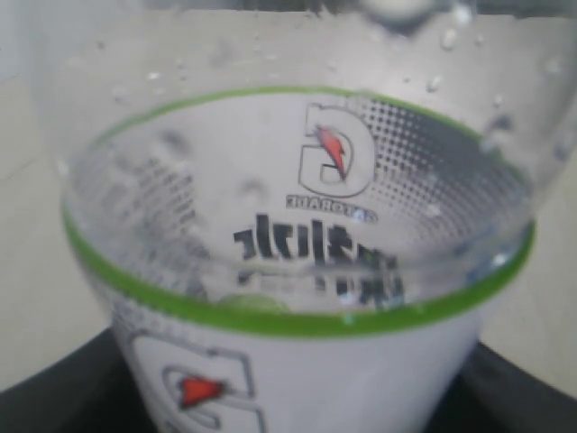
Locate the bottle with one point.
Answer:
(297, 271)

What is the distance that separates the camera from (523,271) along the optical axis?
23.2 cm

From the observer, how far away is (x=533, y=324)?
8.13 inches

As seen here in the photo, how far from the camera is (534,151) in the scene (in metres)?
0.322

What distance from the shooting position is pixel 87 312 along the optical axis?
0.731 ft

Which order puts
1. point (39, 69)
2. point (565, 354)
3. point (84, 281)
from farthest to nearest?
point (39, 69) → point (84, 281) → point (565, 354)

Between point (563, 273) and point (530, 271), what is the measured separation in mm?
16

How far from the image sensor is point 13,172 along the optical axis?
0.328m

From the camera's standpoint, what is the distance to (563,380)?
18.5 cm

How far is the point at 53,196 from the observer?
303 millimetres

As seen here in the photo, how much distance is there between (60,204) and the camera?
0.976 feet

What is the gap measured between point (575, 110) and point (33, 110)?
46.9cm

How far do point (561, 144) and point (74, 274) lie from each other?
33.7cm

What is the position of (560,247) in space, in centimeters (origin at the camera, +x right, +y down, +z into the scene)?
(15.0, 2.8, 24.5)

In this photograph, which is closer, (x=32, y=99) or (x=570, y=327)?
(x=570, y=327)

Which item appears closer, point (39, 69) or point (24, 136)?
point (24, 136)

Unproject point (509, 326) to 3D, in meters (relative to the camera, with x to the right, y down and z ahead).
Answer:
(0.103, 0.060, 0.206)

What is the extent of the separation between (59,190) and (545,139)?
1.160 ft
